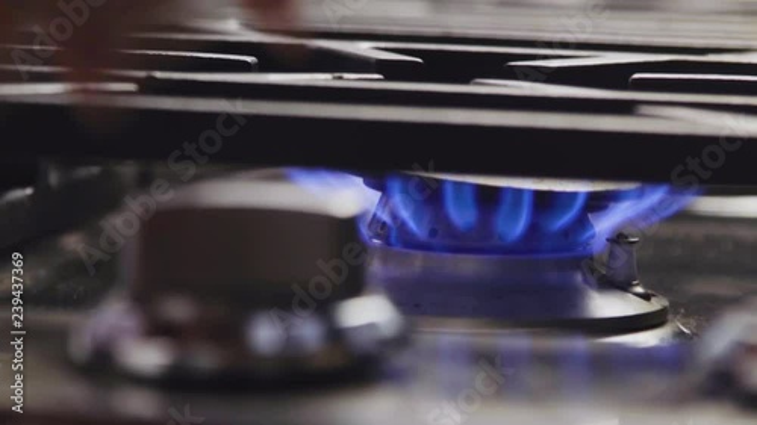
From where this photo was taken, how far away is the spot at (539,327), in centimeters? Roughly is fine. 43 centimeters
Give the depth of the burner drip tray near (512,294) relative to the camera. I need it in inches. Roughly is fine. 17 inches
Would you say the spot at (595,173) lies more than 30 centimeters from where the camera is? yes
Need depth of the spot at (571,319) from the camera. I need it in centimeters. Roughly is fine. 43 centimeters
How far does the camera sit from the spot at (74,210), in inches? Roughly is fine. 23 inches
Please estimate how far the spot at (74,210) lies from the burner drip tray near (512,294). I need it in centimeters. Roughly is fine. 20 centimeters
